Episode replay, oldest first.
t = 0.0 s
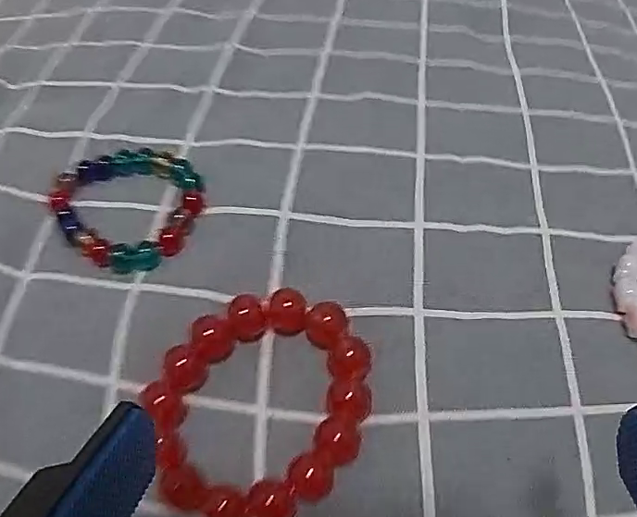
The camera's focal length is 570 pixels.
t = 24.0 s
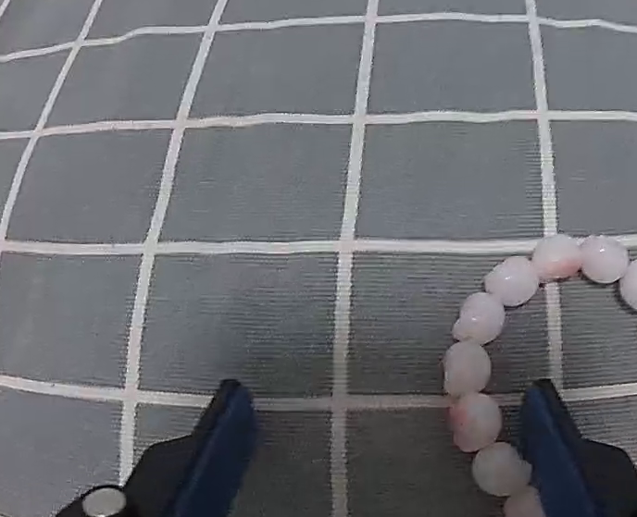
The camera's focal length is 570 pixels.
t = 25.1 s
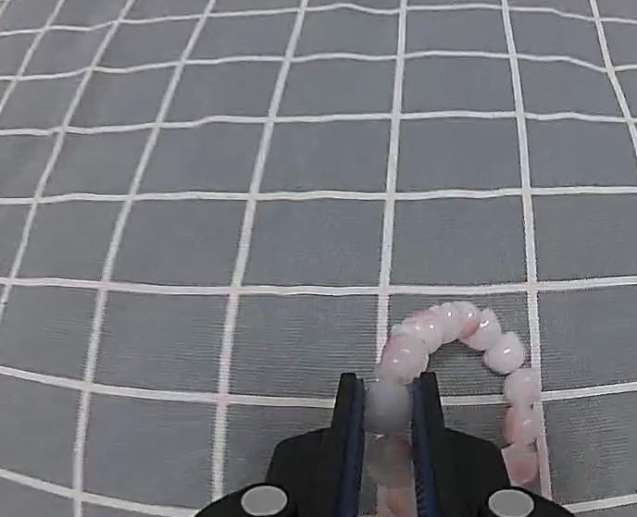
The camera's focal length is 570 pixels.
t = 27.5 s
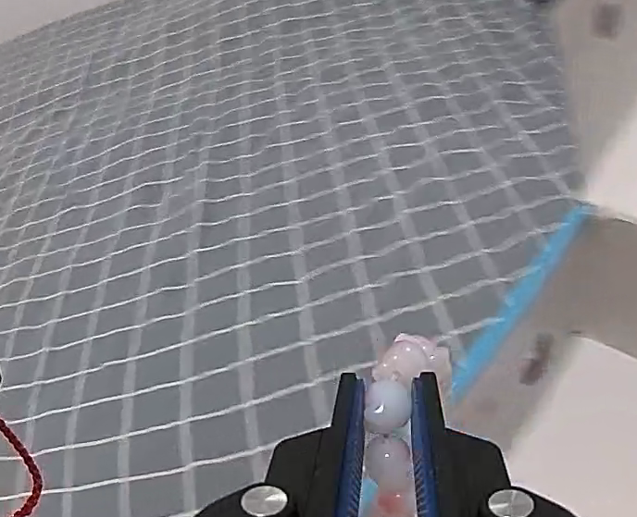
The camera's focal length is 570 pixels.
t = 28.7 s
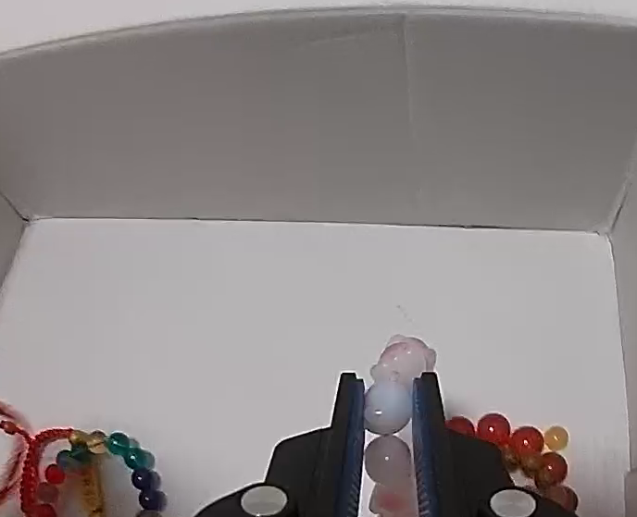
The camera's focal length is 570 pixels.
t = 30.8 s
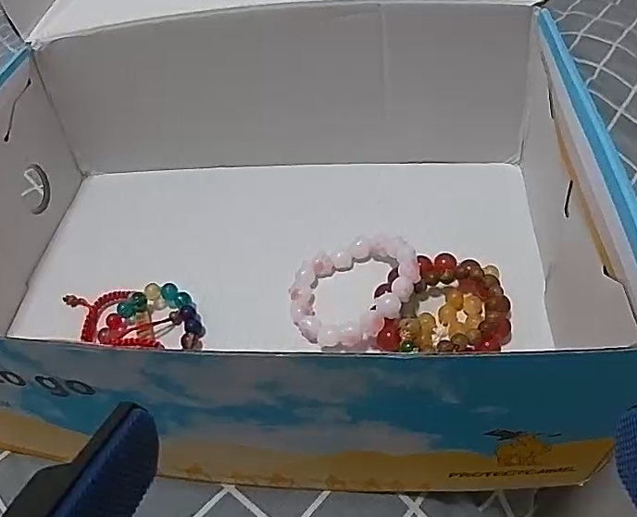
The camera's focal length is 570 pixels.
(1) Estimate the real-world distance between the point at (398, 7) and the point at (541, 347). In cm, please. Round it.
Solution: 20
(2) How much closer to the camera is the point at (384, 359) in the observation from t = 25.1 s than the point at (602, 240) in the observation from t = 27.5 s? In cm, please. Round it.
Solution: 16
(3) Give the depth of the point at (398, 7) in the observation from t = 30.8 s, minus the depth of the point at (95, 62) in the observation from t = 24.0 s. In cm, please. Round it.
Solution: 13
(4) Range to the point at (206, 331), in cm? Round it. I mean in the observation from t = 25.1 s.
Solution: 19
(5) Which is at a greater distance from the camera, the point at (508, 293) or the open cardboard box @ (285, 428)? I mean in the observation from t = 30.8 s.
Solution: point at (508, 293)
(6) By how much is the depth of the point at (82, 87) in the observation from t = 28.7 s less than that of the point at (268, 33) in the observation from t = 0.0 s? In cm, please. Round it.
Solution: 8
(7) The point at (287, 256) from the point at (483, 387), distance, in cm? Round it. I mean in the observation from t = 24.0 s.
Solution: 6
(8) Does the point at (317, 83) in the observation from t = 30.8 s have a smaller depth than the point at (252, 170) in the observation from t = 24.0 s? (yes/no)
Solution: no
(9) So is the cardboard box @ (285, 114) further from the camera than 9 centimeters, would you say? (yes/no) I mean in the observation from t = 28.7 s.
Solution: yes
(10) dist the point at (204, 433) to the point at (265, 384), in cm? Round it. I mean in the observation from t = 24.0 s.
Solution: 3
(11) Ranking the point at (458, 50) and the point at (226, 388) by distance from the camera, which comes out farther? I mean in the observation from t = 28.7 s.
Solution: point at (226, 388)
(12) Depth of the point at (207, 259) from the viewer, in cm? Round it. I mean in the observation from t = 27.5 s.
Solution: 52
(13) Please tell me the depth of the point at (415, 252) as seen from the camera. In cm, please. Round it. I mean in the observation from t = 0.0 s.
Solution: 20
